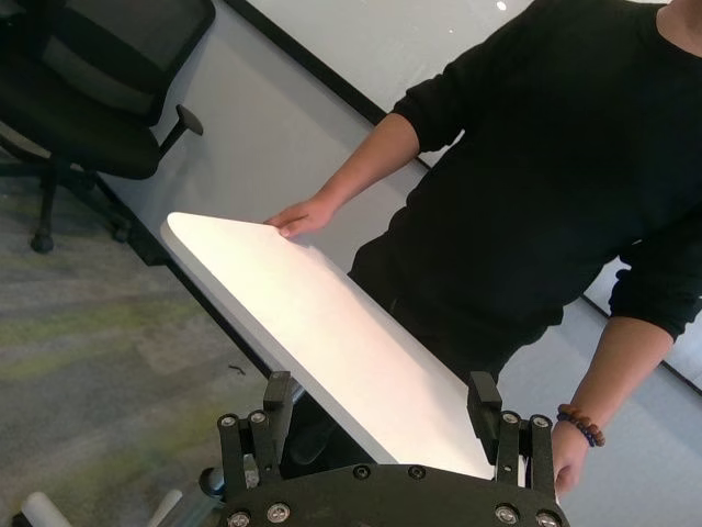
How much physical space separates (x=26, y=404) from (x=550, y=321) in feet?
3.865

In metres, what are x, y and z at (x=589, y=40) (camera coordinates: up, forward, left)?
(0.318, 0.603, -0.336)

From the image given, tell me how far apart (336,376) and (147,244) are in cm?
162.4

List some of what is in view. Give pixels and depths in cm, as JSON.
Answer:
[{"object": "black office chair", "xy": [100, 77], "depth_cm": 157.0}]

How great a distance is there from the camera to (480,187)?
27.58 inches

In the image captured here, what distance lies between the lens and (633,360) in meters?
0.631

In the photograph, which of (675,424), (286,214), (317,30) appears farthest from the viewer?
(317,30)

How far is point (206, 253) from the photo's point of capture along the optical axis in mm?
476

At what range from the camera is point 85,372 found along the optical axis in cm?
118.9

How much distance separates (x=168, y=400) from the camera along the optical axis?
1302mm

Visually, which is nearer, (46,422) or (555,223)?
(555,223)

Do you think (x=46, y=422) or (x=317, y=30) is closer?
(x=46, y=422)

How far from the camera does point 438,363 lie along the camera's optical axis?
0.746 m

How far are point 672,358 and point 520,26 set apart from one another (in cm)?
102.4

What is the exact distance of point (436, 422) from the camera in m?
0.535

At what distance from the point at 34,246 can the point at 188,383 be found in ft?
2.287

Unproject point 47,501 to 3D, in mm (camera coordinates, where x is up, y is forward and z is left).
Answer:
(-462, 843, 596)

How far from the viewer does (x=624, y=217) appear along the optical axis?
627mm
